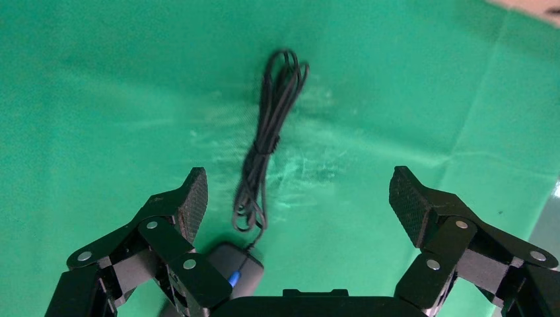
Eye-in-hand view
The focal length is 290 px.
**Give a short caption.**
Bundled cable on green cloth

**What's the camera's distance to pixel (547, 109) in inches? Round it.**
About 11 inches.

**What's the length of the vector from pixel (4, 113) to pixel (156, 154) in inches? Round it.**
The distance is about 3 inches.

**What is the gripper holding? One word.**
Nothing

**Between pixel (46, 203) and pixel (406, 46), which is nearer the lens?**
Pixel (46, 203).

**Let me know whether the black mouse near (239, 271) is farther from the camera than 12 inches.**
no

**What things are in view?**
A bundled black cable, a dark device with a blue spot, a green cloth and a black gripper.

